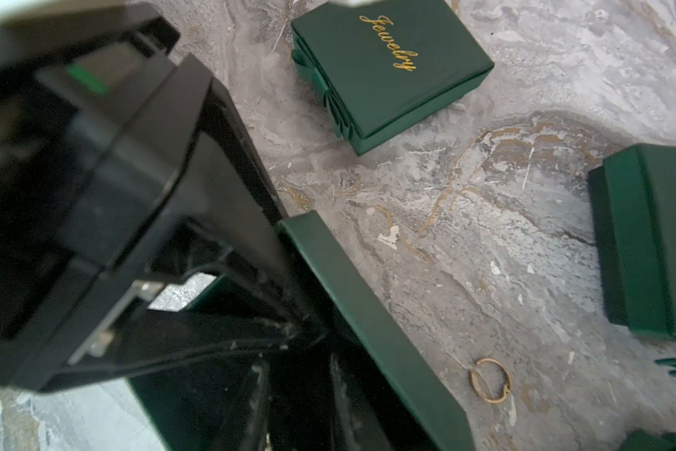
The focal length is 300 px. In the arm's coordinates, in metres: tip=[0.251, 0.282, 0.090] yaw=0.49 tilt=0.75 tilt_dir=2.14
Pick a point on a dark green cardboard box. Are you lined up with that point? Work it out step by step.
Dark green cardboard box: pixel (392, 59)
Going straight down, the gripper lands at: (314, 342)
Offset right in the image ≈ 0.047 m
Offset up in the image ≈ 0.146 m
Image right, in the arm's axes = (cos(yaw), sin(yaw)) = (cos(0.49), sin(0.49)) = (0.882, 0.471)
Image up, in the arm's axes = (-sin(yaw), cos(yaw)) = (-0.471, 0.882)
Move = offset right × image right + offset up × image up = 0.047 × (0.882, 0.471) + 0.146 × (-0.471, 0.882) = (-0.027, 0.151) m
Target = tip + move = (0.251, 0.282) + (-0.027, 0.151) = (0.224, 0.433) m
Length of the move = √((-0.027)² + 0.151²) = 0.153 m
Lined up (within 0.02 m)? 0.153 ≥ 0.02, so no
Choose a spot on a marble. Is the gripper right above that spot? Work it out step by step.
Marble: pixel (610, 29)
Going straight down, the gripper lands at: (314, 342)
Offset right in the image ≈ 0.205 m
Offset up in the image ≈ 0.190 m
Image right, in the arm's axes = (cos(yaw), sin(yaw)) = (cos(0.49), sin(0.49)) = (0.882, 0.471)
Image up, in the arm's axes = (-sin(yaw), cos(yaw)) = (-0.471, 0.882)
Move = offset right × image right + offset up × image up = 0.205 × (0.882, 0.471) + 0.190 × (-0.471, 0.882) = (0.091, 0.264) m
Target = tip + move = (0.251, 0.282) + (0.091, 0.264) = (0.342, 0.546) m
Length of the move = √(0.091² + 0.264²) = 0.279 m
Lined up (within 0.02 m)? 0.279 ≥ 0.02, so no
